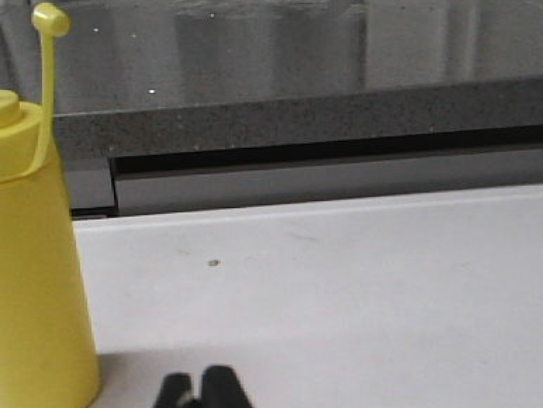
(1) I want to know how far point (154, 227) is from the camera. Round it. Reply in plain English.
Solution: Point (154, 227) is at a depth of 57 centimeters.
(2) Distance, the bottle at (16, 277) to point (11, 351)? Round it. Reply in plain English.
Solution: The vector from the bottle at (16, 277) to point (11, 351) has a length of 4 centimeters.
(3) Looking at this photo, what's the depth of the bottle at (16, 277)? Round it. Reply in plain English.
Solution: The range from the camera to the bottle at (16, 277) is 30 centimeters.
